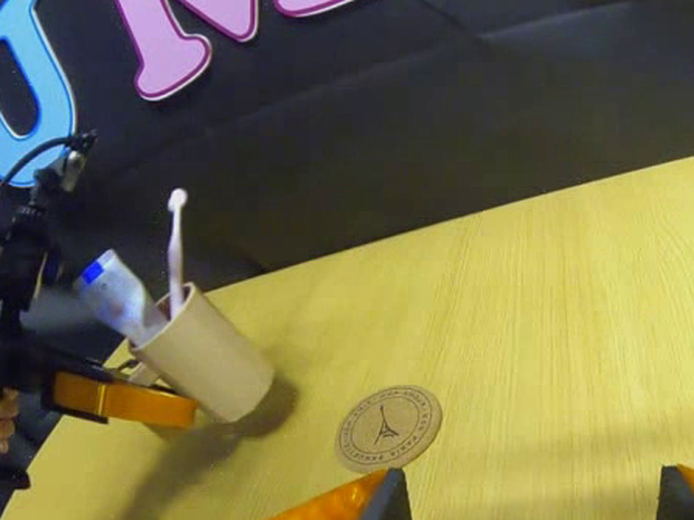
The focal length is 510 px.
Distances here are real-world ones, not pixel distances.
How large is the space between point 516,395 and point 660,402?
0.339 feet

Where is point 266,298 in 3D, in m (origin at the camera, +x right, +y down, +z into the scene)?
(-0.113, 0.059, 0.684)

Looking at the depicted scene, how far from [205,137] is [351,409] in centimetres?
42.2

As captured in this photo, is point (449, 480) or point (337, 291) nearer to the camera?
point (449, 480)

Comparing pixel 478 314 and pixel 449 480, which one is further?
pixel 478 314

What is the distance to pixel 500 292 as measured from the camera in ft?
1.451

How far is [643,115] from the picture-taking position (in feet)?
1.495

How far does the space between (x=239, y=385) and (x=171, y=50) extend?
0.440m

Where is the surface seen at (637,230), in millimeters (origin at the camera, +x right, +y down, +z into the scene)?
(272, -33, 415)

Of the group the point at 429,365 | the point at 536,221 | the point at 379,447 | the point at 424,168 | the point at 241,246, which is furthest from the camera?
the point at 241,246

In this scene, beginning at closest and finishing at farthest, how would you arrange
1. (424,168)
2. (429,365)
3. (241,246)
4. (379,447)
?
(379,447) < (429,365) < (424,168) < (241,246)

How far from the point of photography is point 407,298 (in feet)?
1.691

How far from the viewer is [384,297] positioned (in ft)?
1.774

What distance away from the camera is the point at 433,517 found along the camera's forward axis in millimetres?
267

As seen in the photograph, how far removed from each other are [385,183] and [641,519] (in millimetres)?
501

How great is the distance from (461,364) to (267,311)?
327mm

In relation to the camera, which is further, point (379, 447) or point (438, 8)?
point (438, 8)

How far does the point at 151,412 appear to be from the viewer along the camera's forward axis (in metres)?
0.349

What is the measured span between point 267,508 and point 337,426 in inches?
3.90

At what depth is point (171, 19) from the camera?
1.667ft

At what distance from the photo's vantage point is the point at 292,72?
529 mm

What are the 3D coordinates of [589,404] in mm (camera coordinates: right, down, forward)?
(149, 107, 280)

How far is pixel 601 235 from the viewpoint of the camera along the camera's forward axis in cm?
43.8
